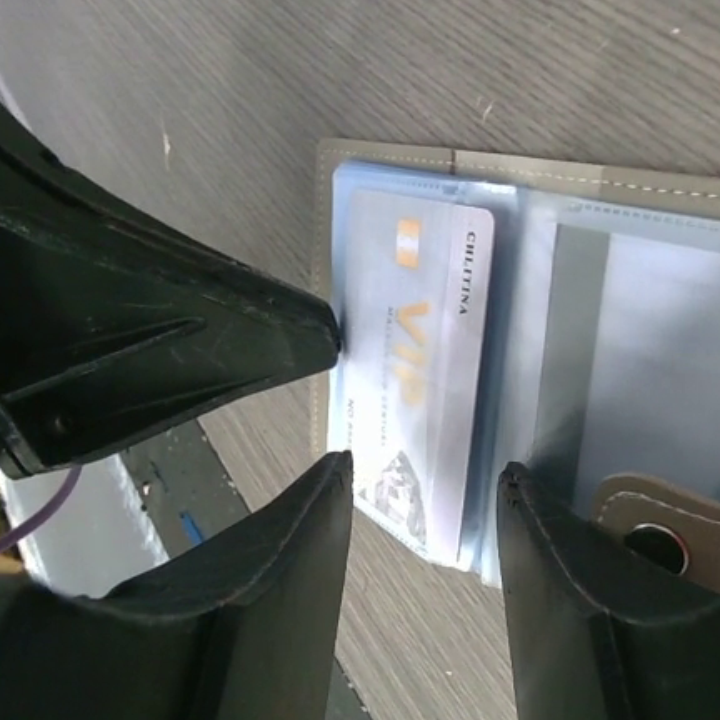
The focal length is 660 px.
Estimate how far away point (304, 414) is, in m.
0.230
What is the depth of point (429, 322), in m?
0.153
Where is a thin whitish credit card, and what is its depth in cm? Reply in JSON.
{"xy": [419, 252], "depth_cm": 15.1}
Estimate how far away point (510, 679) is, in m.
0.174
